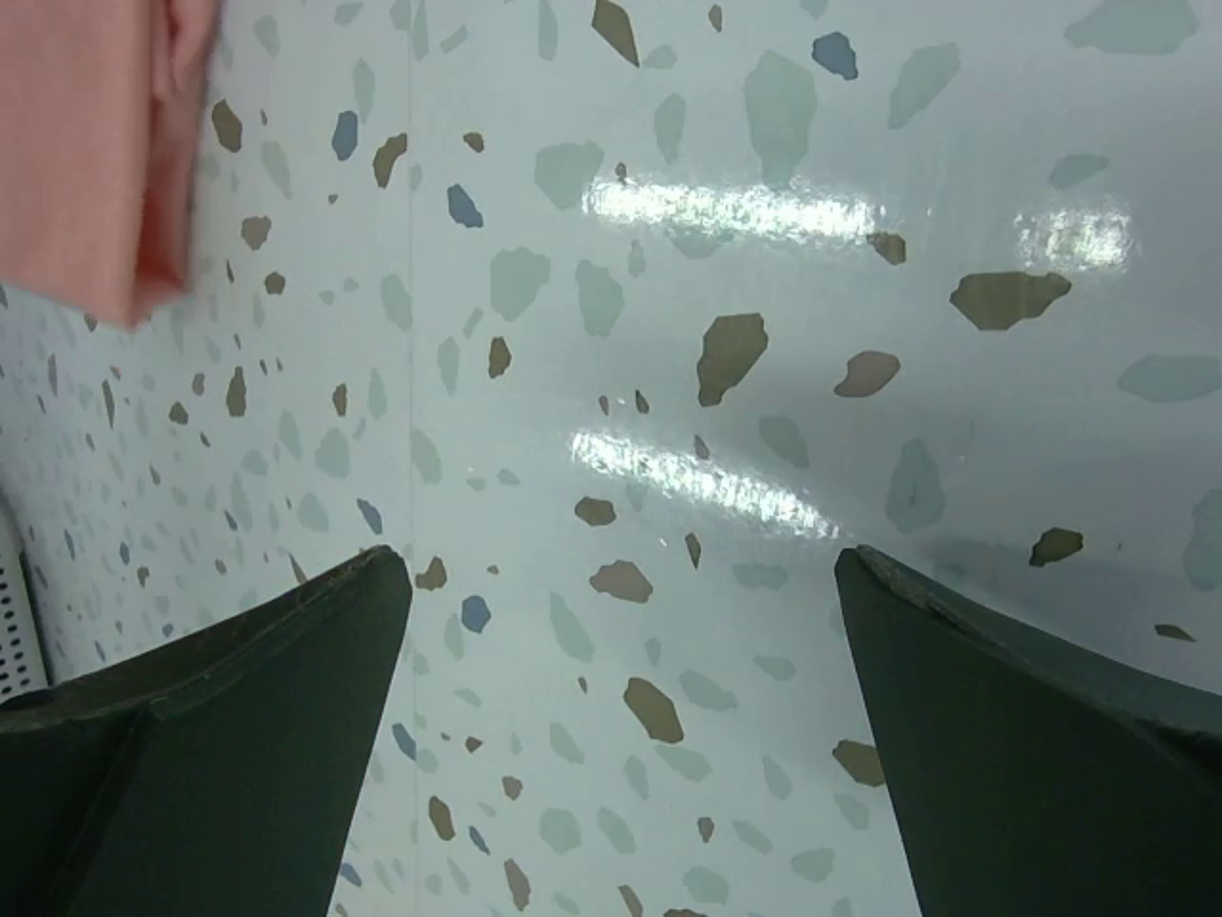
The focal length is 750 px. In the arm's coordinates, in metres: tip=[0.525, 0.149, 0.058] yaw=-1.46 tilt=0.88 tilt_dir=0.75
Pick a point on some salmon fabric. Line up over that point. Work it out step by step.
Salmon fabric: pixel (100, 75)
Going straight down, the gripper lands at: (721, 514)
Gap right in the image ~ -0.243 m
Gap up in the image ~ 0.132 m
Image right, in the arm's axes = (cos(yaw), sin(yaw)) = (cos(-1.46), sin(-1.46)) = (0.111, -0.994)
Image up, in the arm's axes = (-sin(yaw), cos(yaw)) = (0.994, 0.111)
Move = gap right * image right + gap up * image up = -0.243 * (0.111, -0.994) + 0.132 * (0.994, 0.111) = (0.104, 0.256) m
Target = tip + move = (0.525, 0.149) + (0.104, 0.256) = (0.629, 0.405) m
Length of the move = sqrt(0.104**2 + 0.256**2) = 0.276 m
Already lined up (within 0.02 m)? 0.276 >= 0.02, so no
